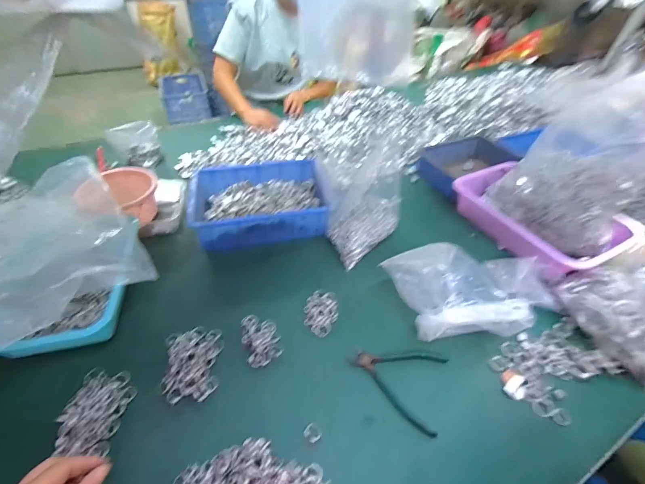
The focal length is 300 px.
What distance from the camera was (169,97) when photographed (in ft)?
7.428

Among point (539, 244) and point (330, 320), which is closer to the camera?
point (330, 320)

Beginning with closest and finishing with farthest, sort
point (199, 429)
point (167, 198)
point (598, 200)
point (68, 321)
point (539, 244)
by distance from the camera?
point (199, 429) < point (68, 321) < point (598, 200) < point (539, 244) < point (167, 198)

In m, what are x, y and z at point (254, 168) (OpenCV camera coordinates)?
(-0.171, -0.183, 0.741)

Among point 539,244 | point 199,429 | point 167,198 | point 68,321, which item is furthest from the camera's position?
point 167,198

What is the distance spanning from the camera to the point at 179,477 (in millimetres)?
364

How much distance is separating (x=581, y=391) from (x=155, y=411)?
0.605m

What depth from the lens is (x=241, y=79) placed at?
1.092m

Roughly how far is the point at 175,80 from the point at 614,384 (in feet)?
9.425

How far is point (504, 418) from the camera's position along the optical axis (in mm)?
459

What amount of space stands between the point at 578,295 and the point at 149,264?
0.705 m

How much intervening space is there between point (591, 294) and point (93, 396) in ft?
2.526

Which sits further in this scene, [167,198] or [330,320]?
[167,198]

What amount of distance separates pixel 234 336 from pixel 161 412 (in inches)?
5.38

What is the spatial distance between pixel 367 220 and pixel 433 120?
0.641 meters

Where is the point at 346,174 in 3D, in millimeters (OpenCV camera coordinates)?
(63, -184, 816)

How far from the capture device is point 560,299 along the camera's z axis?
1.732 ft

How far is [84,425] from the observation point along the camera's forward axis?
38.4 centimetres

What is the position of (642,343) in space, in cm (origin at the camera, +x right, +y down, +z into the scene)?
(46.5, 14.7, 45.5)

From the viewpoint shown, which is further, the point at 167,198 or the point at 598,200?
the point at 167,198

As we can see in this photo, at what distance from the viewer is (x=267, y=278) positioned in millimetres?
594

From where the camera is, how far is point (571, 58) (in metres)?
1.544

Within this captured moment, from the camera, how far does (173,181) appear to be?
2.607 ft
